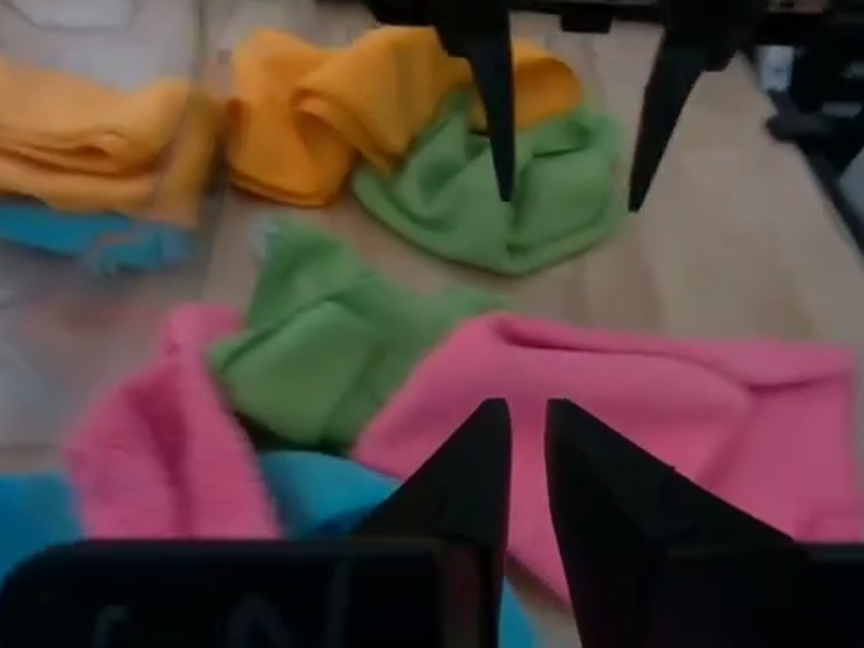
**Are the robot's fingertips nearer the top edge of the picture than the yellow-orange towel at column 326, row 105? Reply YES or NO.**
NO

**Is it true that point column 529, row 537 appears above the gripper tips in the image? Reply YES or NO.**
NO

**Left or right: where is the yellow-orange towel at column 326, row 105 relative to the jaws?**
left

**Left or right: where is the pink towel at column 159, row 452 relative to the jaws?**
left

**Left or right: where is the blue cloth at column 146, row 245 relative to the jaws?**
left

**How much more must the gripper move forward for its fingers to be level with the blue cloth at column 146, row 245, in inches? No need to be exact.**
8 in

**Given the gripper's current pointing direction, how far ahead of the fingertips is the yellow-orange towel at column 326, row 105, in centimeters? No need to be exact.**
25 cm

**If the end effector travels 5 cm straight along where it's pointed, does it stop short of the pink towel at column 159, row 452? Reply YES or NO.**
YES

